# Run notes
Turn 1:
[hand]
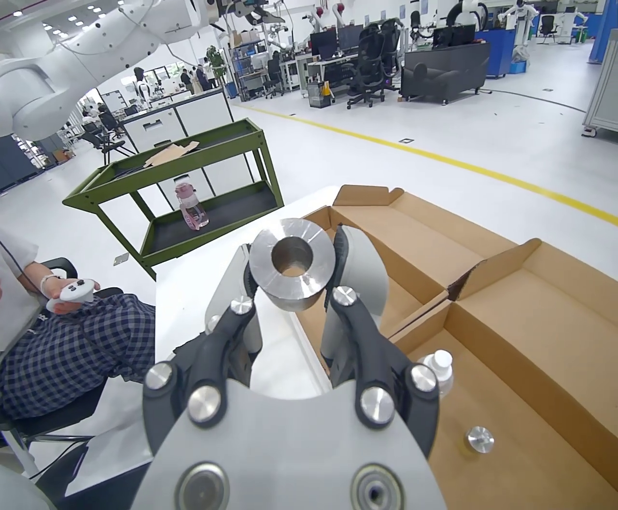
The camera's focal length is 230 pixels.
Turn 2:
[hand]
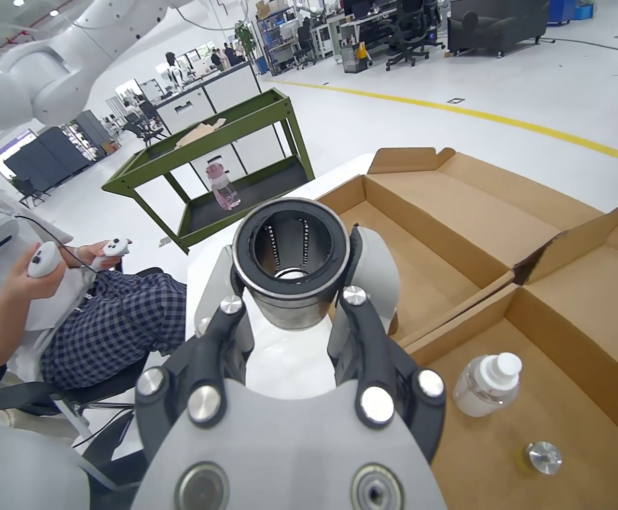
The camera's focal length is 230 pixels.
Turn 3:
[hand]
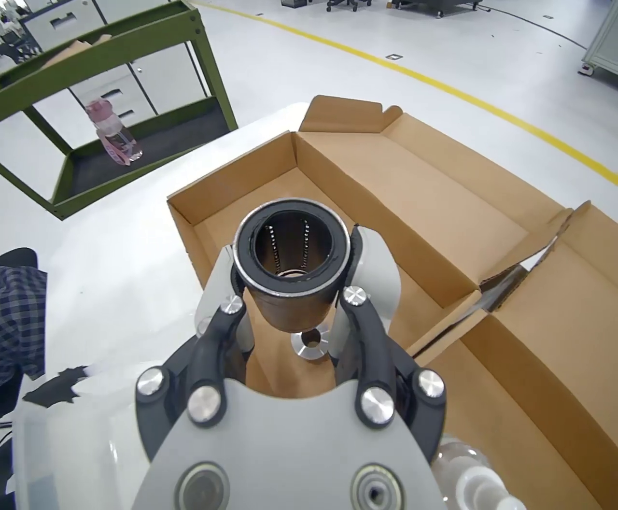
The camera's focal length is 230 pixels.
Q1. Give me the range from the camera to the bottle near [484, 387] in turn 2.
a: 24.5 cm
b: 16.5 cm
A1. b

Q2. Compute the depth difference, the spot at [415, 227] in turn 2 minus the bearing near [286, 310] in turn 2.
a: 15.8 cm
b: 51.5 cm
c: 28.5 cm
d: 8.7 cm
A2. c

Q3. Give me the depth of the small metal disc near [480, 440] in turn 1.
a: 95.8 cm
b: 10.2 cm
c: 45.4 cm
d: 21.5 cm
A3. d

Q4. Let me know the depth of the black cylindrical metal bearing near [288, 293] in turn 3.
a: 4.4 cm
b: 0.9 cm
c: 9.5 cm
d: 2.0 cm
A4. c

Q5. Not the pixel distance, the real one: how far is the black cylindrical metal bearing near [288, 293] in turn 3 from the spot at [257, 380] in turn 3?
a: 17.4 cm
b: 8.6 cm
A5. a

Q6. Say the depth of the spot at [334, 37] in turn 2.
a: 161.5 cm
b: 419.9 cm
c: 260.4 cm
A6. b

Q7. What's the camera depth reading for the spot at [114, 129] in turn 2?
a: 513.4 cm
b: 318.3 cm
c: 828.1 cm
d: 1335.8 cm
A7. a

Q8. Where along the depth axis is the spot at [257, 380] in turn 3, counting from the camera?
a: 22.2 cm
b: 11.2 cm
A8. a

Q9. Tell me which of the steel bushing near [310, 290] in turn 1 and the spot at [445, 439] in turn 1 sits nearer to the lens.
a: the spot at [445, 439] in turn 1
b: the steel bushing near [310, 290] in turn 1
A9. b

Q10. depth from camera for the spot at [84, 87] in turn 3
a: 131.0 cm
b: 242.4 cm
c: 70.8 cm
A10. a

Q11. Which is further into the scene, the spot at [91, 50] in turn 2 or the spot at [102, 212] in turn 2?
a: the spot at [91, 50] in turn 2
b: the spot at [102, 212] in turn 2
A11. b

